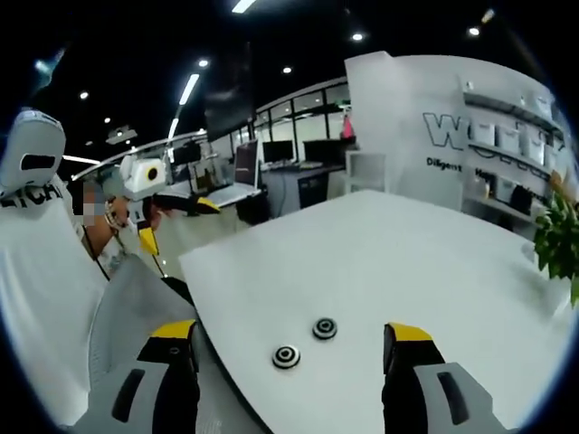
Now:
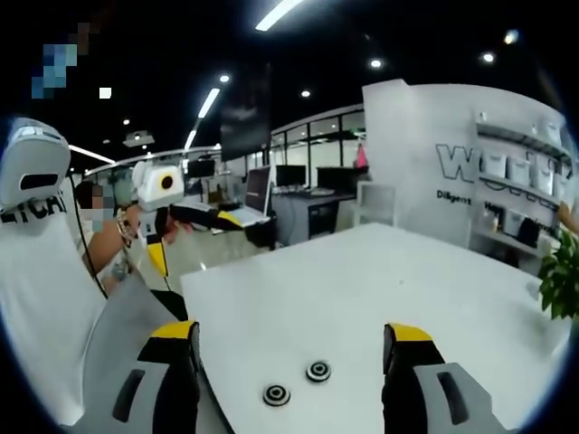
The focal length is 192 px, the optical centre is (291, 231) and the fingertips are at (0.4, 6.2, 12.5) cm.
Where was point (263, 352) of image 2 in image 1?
[268, 315]
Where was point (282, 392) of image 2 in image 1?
[291, 353]
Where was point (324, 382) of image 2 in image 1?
[331, 340]
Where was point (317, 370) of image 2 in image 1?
[323, 327]
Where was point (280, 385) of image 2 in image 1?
[288, 346]
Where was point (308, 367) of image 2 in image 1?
[314, 325]
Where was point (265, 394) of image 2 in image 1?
[274, 356]
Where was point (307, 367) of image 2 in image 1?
[313, 325]
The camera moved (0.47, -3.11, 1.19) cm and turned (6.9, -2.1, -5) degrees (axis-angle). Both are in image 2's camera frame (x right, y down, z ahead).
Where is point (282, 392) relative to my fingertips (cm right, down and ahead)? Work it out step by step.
Same point in image 1: (291, 353)
Lens distortion: too large to triangulate
Depth ≈ 21.7 cm
Right of the camera ≈ -1.4 cm
Down from the camera ≈ 24.8 cm
From the fingertips = (right, down, depth) − fingertips = (-1.4, 24.8, 21.7) − (0.4, 6.2, 12.5) = (-1.8, 18.6, 9.2) cm
Would the fingertips close on that exact spot? no
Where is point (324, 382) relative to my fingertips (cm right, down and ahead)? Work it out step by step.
Same point in image 1: (331, 340)
Lens distortion: too large to triangulate
Depth ≈ 24.8 cm
Right of the camera ≈ 5.6 cm
Down from the camera ≈ 25.8 cm
From the fingertips = (right, down, depth) − fingertips = (5.6, 25.8, 24.8) − (0.4, 6.2, 12.5) = (5.2, 19.6, 12.3) cm
Would the fingertips close on that exact spot? no
